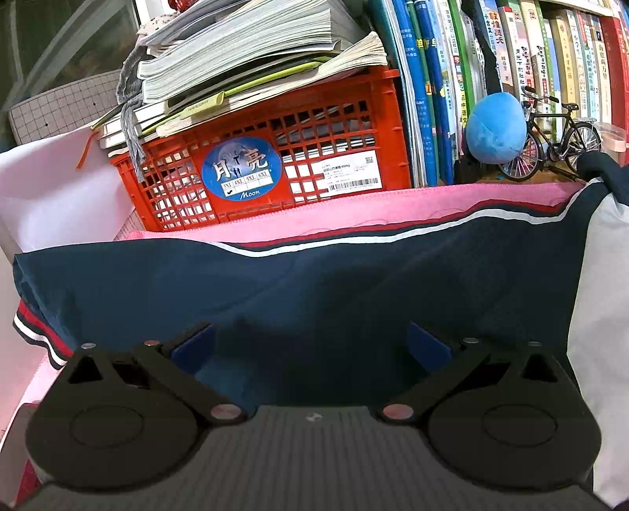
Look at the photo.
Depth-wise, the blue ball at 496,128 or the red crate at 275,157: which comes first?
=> blue ball
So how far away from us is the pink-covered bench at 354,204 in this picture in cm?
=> 29.0
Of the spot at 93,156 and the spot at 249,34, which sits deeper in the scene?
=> spot at 93,156
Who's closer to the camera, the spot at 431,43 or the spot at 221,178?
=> spot at 431,43
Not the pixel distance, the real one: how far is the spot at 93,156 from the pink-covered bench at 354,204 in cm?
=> 34.1
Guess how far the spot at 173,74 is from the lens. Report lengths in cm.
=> 21.0
